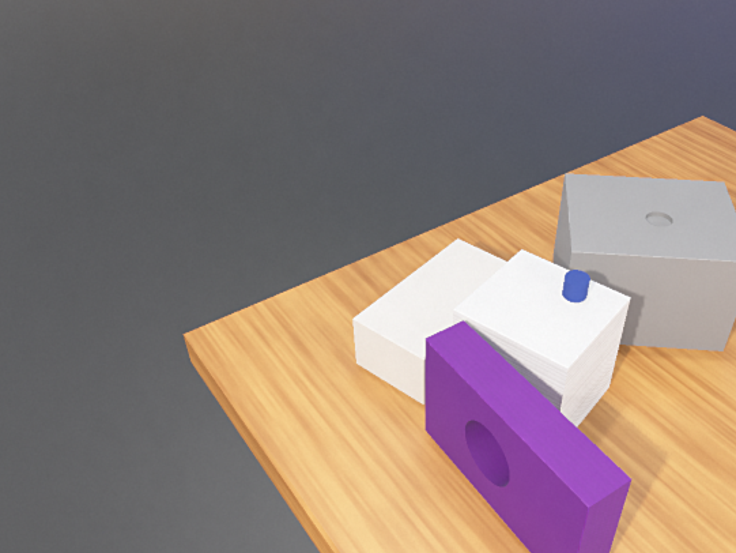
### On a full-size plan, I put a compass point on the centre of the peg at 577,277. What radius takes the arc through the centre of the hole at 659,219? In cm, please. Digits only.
9.8

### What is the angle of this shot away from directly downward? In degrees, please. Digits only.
51

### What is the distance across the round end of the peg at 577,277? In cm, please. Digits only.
1.4

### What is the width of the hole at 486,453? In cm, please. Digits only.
3.7

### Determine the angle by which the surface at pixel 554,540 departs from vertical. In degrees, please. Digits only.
0

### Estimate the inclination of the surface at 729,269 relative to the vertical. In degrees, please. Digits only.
1

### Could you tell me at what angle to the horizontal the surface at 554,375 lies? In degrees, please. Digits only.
90

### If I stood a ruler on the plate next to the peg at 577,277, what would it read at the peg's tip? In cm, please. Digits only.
1.2

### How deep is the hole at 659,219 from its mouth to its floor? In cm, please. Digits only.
0.3

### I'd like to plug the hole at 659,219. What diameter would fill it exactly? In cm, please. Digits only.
1.7

